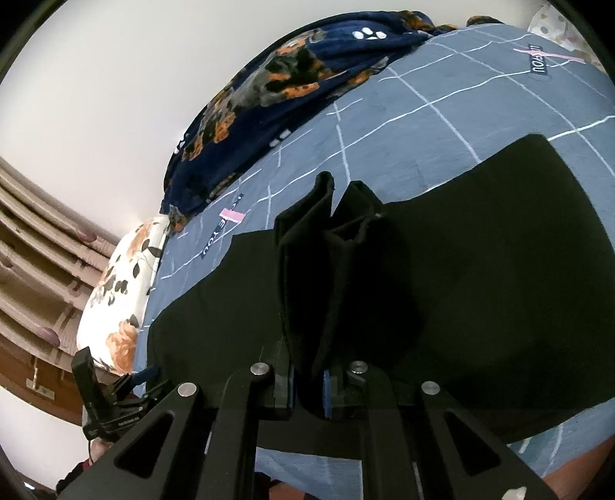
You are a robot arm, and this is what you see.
Operator: Work out how far the pants seen at <481, 269> is from the camera's viewpoint. Use mm. Number only.
Robot: 108
Operator: I'd like to know which is nearer the camera: point <165, 292> or point <203, 392>.
Robot: point <203, 392>
Operator: Not the pixel distance, the real one: how far is the pants seen at <481, 269> from point <203, 392>? Use mm. Number only.
Robot: 148
Operator: hey which is further back, point <226, 112> or point <277, 382>
Robot: point <226, 112>
Operator: what is distance of point <371, 397> to the camera
Use mm. Number only.
Robot: 63
